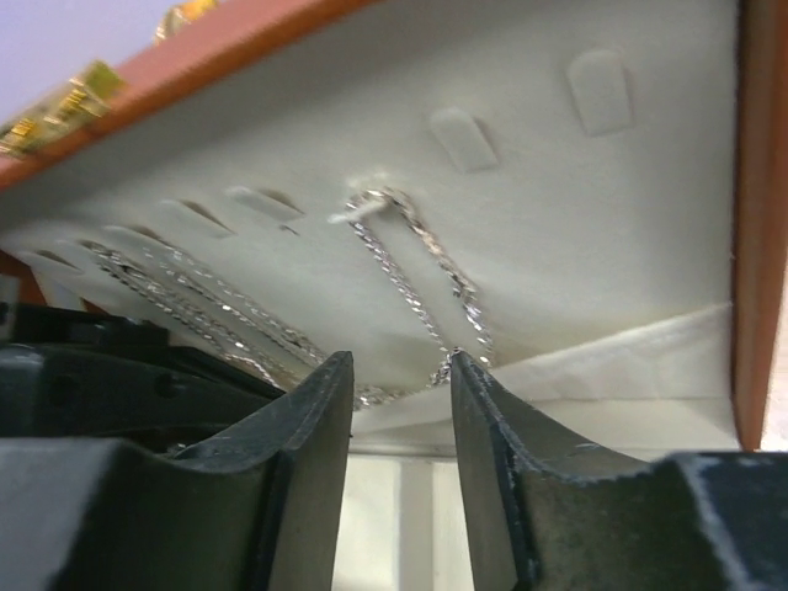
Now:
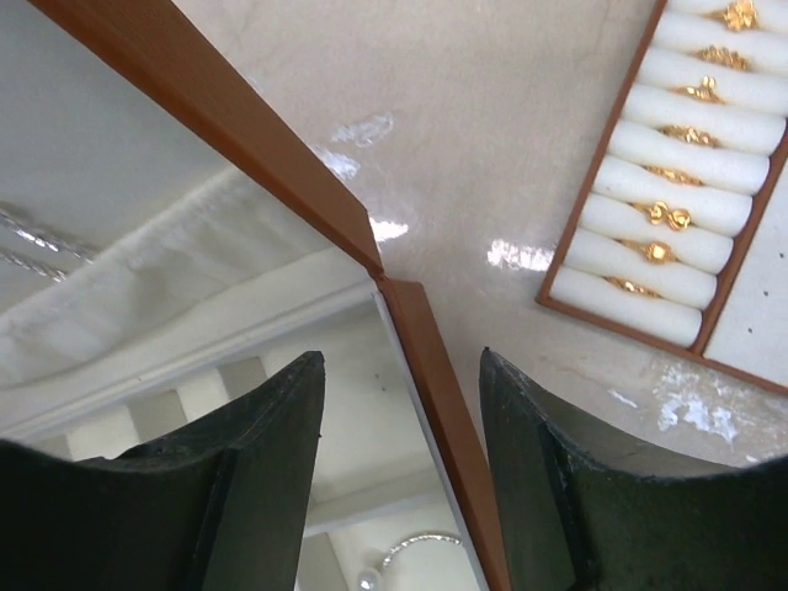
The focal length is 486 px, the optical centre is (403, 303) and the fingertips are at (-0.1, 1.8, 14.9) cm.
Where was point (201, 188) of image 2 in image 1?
[641, 329]
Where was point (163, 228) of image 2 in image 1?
[579, 355]
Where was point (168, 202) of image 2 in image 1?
[599, 335]
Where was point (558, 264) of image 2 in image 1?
out of view
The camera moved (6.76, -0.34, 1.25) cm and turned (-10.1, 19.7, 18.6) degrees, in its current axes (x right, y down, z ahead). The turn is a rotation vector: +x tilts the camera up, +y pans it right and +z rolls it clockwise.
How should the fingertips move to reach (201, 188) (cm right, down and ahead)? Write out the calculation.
Match in image 1: (641, 329)
Lens distortion: small
Without the rotation = (641, 329) rotated by (10.1, -19.7, -18.6) degrees = (445, 200)
Disparity in x = 445 - 201 = 244 px
Pixels from centre = 445 - 403 = 42 px
Depth = (focal length · move right - pixels from centre · move ahead) / disparity = (486 · 6.76 - 42 · 1.25) / 244 = (3285.36 - 52.5) / 244 = 3232.86 / 244 = 13.2 cm
Right of the camera = (x - centre x) · depth / focal length = (201 - 403) · 13.2 / 486 = -5.5 cm
Down from the camera = (y - centre y) · depth / focal length = (188 - 303) · 13.2 / 486 = -3.1 cm
From the fingertips = (right, down, depth) - fingertips = (-5.5, -3.1, 13.2) - (-0.1, 1.8, 14.9) = (-5.4, -4.9, -1.7) cm
Between the fingers? no
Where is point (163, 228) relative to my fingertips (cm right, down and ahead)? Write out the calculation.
Match in image 1: (579, 355)
Lens distortion: small
Without the rotation = (579, 355) rotated by (10.1, -19.7, -18.6) degrees = (401, 240)
Disparity in x = 401 - 163 = 238 px
Pixels from centre = 401 - 403 = -2 px
Depth = (focal length · move right - pixels from centre · move ahead) / disparity = (486 · 6.76 - (-2) · 1.25) / 238 = (3285.36 - (-2.5)) / 238 = 3287.86 / 238 = 13.8 cm
Right of the camera = (x - centre x) · depth / focal length = (163 - 403) · 13.8 / 486 = -6.8 cm
Down from the camera = (y - centre y) · depth / focal length = (228 - 303) · 13.8 / 486 = -2.1 cm
From the fingertips = (right, down, depth) - fingertips = (-6.8, -2.1, 13.8) - (-0.1, 1.8, 14.9) = (-6.7, -3.9, -1.1) cm
Between the fingers? no
